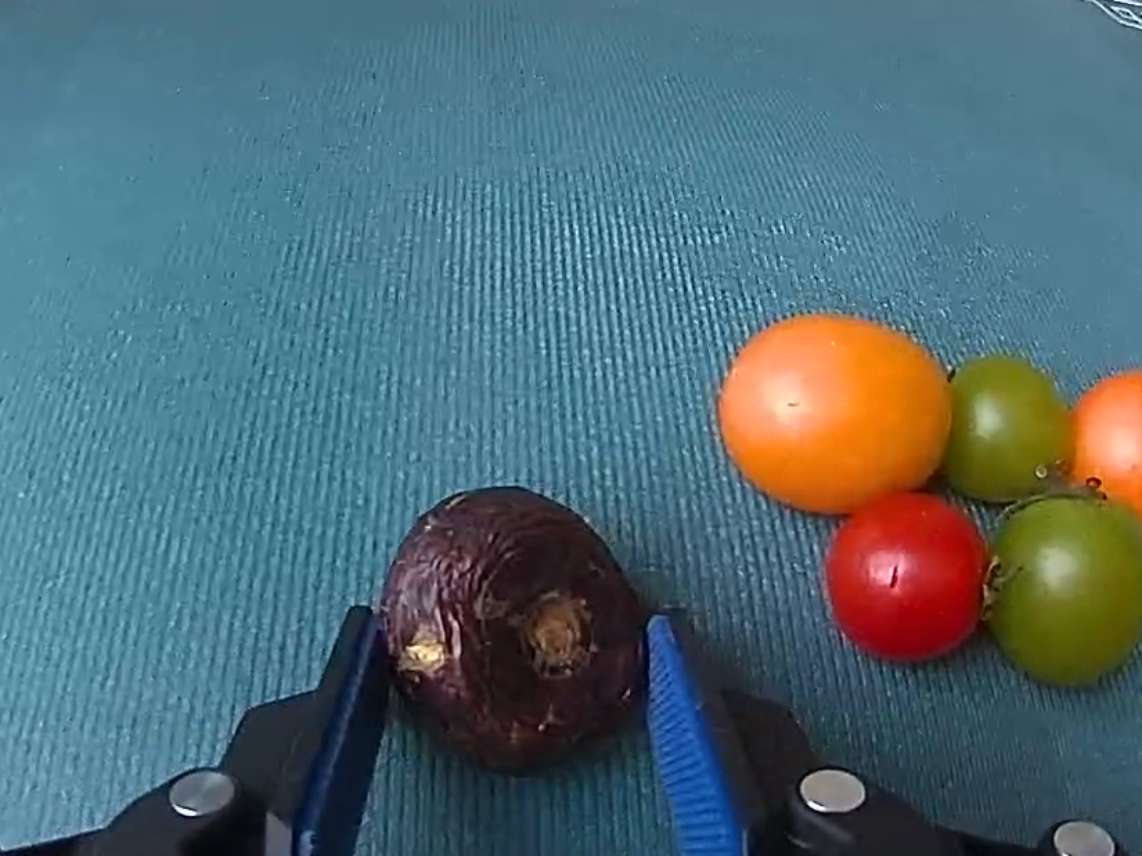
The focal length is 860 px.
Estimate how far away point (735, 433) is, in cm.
14.4
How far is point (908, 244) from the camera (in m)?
0.208
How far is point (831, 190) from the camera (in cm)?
22.0
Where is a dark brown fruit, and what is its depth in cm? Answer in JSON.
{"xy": [514, 643], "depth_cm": 11.1}
